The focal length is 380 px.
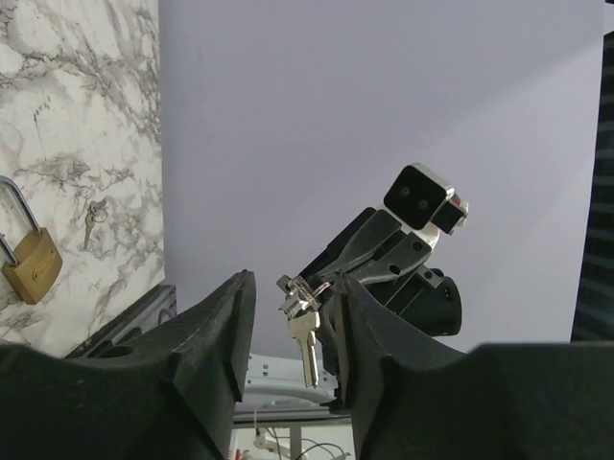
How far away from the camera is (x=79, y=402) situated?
4.2 centimetres

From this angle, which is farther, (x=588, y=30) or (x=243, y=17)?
(x=588, y=30)

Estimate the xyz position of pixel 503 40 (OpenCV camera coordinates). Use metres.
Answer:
(0.415, -0.417, 0.799)

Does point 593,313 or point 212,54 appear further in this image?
point 593,313

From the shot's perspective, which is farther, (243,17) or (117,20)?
(243,17)

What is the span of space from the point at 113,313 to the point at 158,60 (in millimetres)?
487

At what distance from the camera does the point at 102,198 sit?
49.1 centimetres

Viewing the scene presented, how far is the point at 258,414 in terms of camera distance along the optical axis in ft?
2.758

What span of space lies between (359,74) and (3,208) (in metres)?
0.677

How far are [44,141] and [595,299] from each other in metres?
3.097

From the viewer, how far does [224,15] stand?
0.755 m

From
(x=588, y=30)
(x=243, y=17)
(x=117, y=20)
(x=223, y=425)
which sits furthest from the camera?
(x=588, y=30)

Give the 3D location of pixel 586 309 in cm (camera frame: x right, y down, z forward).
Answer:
(189.4, 51.1, 254.6)

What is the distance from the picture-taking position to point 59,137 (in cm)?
39.3

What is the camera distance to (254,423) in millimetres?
834

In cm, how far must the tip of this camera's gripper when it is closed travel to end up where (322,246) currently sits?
68.0

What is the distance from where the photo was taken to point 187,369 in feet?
0.223

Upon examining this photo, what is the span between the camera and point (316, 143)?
2.623 ft

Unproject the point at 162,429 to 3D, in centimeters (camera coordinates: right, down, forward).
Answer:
(-2.4, 3.2, 6.2)

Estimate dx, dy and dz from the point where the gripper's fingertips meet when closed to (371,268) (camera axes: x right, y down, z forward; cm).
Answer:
(4.5, 0.2, 8.3)

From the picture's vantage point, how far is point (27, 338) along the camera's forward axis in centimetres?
34.5

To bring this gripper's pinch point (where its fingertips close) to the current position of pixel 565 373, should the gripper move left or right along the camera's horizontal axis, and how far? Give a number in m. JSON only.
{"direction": "right", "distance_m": 0.029}

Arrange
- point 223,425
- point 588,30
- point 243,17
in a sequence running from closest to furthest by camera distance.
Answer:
point 223,425
point 243,17
point 588,30

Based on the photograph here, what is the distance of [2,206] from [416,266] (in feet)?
1.111

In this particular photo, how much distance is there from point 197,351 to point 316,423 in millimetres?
866

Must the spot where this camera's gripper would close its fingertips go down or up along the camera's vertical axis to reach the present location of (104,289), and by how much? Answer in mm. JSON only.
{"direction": "down", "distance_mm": 55}
